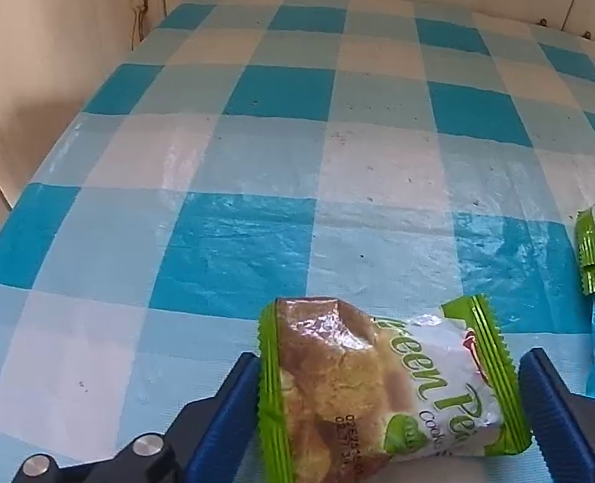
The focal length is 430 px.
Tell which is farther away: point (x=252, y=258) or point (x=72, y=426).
point (x=252, y=258)

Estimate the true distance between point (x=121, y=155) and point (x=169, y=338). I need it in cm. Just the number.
10.5

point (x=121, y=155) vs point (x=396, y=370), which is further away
point (x=121, y=155)

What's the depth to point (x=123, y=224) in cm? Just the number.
16.9

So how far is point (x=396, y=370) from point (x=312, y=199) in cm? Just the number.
9.0

